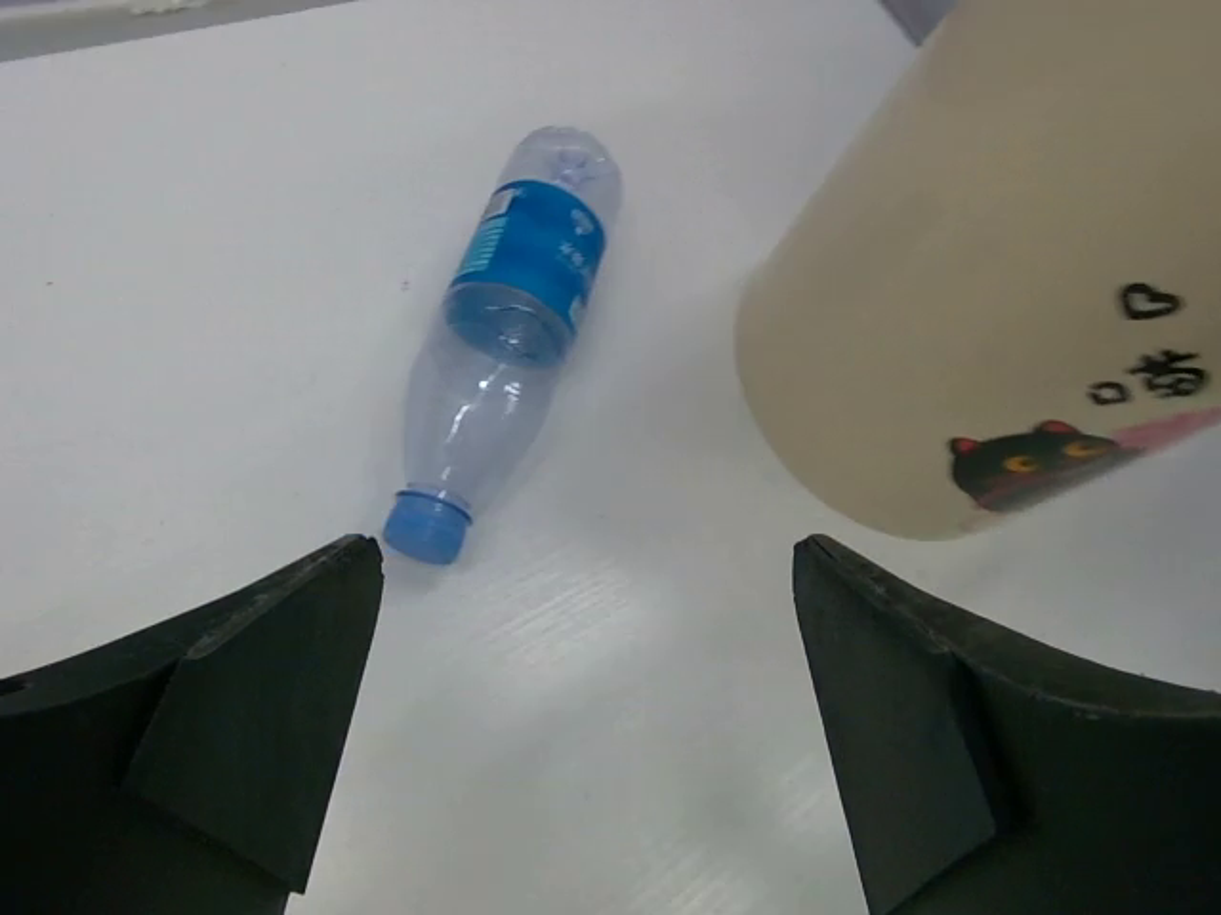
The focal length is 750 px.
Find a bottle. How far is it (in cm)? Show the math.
Position in the image: (485, 372)
Edges: (439, 321), (560, 369)
Apparent size = √((560 − 439)² + (369 − 321)²) = 130 px
True size ≈ 5.7 cm
Distance = focal length × true size / apparent size = 750 × 5.7 / 130 = 32.9 cm
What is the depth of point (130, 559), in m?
0.30
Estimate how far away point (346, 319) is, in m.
0.36
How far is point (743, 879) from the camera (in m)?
0.31
